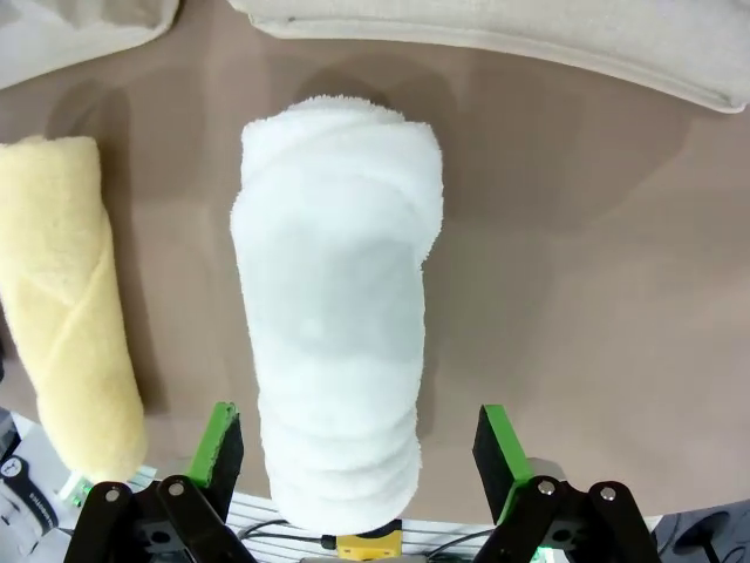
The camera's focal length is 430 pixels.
**What's the camera's distance to the yellow towel located at x=59, y=282? No need to be exact.**
0.19 m

**Find the real distance, not the image one, between the yellow towel located at x=59, y=282 and the white towel located at x=336, y=214. No need to be exact.**
0.17 m

**What's the grasp width for the white towel located at x=336, y=214? No need to be exact.**
0.07 m

**Along the viewing direction, how far away is the white towel located at x=336, y=214? No need to be exact.**
0.14 m

